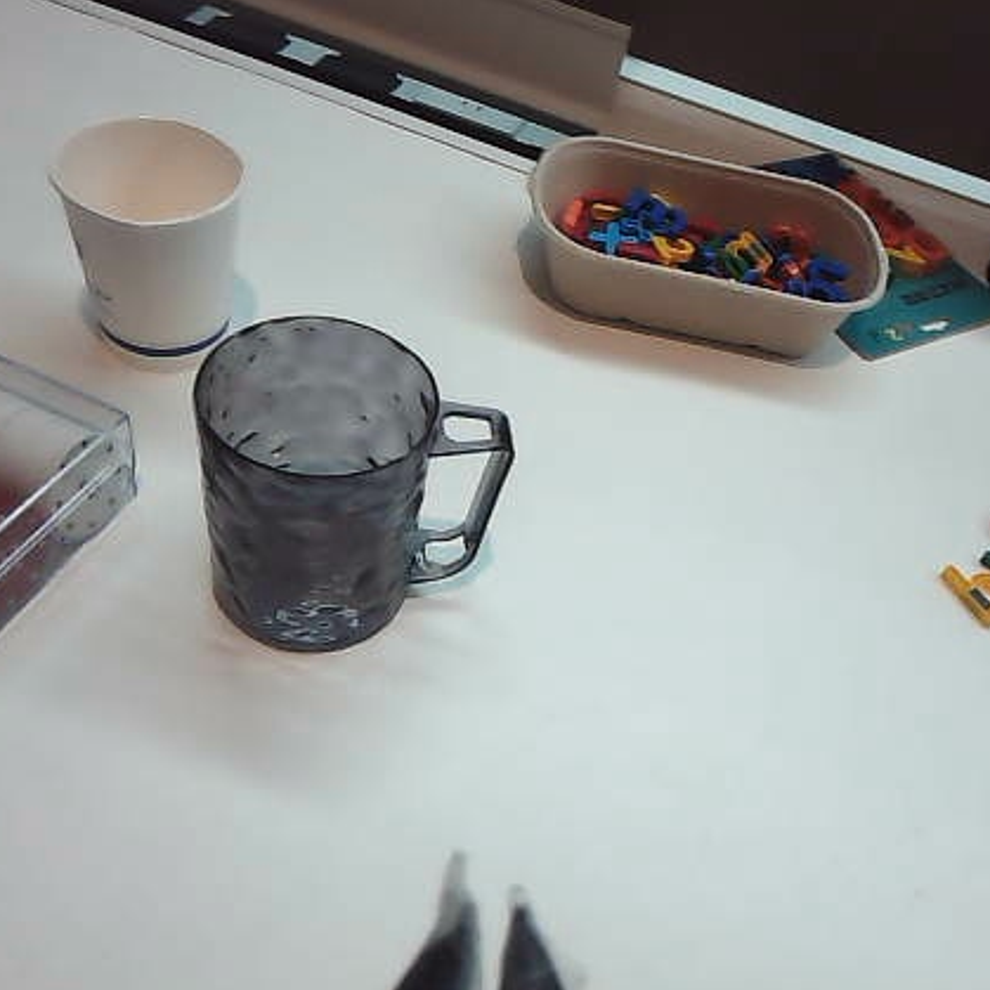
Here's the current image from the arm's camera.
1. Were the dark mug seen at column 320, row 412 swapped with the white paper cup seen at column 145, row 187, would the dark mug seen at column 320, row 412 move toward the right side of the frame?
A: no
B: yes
A
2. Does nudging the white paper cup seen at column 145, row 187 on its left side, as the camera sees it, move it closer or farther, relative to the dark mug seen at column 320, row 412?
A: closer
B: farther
A
